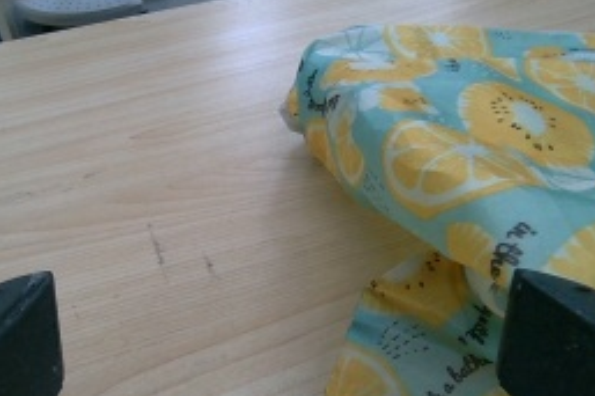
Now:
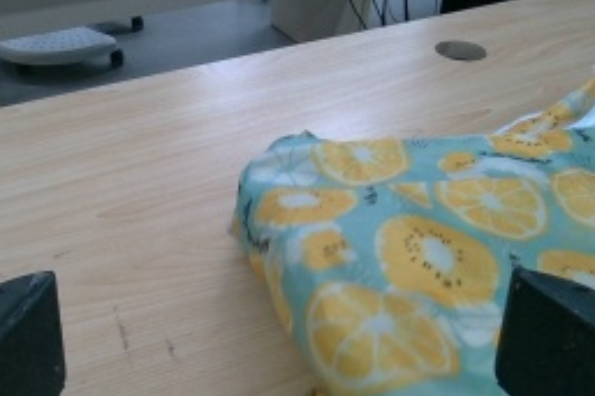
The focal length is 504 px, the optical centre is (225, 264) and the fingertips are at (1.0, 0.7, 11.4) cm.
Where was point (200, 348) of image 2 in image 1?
[241, 265]
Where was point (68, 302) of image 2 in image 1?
[100, 218]
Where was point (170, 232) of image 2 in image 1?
[207, 153]
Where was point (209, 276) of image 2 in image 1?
[251, 196]
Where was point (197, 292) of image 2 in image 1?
[238, 211]
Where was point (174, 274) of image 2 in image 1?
[213, 193]
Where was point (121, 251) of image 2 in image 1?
[155, 171]
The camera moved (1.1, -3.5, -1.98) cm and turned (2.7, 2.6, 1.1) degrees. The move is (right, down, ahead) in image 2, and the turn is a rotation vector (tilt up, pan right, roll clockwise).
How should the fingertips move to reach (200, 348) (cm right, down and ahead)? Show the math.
Match in image 1: (241, 265)
Lens distortion: small
With the camera's turn undone = (241, 265) rotated by (-2.7, -2.6, -1.1) degrees = (218, 289)
Parallax in y = 289 - 348 = -59 px
Pixels from centre = 289 - 264 = 25 px
Depth = (focal length × move down - pixels from centre × move ahead) / parallax = (504 × (-3.5) - 25 × (-1.98)) / (-59) = (-1764 - (-49.5)) / (-59) = -1714.5 / (-59) = 29.1 cm
Right of the camera = (x - centre x) × depth / focal length = (200 - 225) × 29.1 / 504 = -1.4 cm
Down from the camera = (y - centre y) × depth / focal length = (348 - 264) × 29.1 / 504 = 4.9 cm
From the fingertips = (right, down, depth) - fingertips = (-1.4, 4.9, 29.1) - (1.0, 0.7, 11.4) = (-2.4, 4.2, 17.7) cm
Would the fingertips close on that exact spot? no
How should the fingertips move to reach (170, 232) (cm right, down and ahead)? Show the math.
Match in image 1: (207, 153)
Lens distortion: small
With the camera's turn undone = (207, 153) rotated by (-2.7, -2.6, -1.1) degrees = (182, 178)
Parallax in y = 178 - 232 = -54 px
Pixels from centre = 178 - 264 = -86 px
Depth = (focal length × move down - pixels from centre × move ahead) / parallax = (504 × (-3.5) - (-86) × (-1.98)) / (-54) = (-1764 - 170.28) / (-54) = -1934.28 / (-54) = 35.8 cm
Right of the camera = (x - centre x) × depth / focal length = (170 - 225) × 35.8 / 504 = -3.9 cm
Down from the camera = (y - centre y) × depth / focal length = (232 - 264) × 35.8 / 504 = -2.3 cm
From the fingertips = (right, down, depth) - fingertips = (-3.9, -2.3, 35.8) - (1.0, 0.7, 11.4) = (-4.9, -3.0, 24.4) cm
Would the fingertips close on that exact spot? no
